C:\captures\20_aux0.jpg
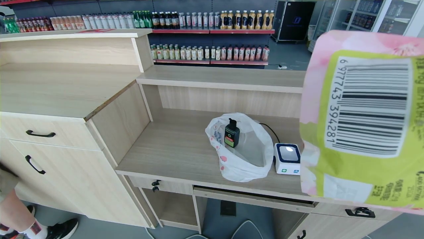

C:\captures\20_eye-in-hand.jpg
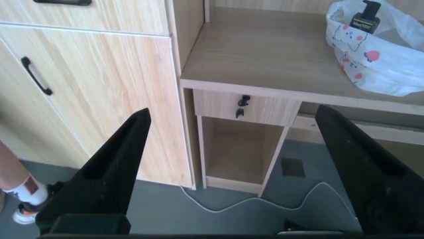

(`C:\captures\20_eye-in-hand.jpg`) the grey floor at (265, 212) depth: 99.8 cm.
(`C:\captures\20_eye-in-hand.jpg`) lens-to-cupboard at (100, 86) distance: 60.6 cm.
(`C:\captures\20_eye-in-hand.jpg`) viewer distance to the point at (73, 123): 75.6 cm.
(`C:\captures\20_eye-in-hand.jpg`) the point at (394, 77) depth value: 48.7 cm.
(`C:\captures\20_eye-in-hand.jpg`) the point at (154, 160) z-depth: 86.1 cm.
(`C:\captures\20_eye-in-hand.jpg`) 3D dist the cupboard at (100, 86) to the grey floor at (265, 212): 85.4 cm.
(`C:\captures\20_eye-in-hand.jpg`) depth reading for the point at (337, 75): 56.6 cm.
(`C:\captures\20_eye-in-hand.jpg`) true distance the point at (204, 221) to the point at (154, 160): 36.8 cm.
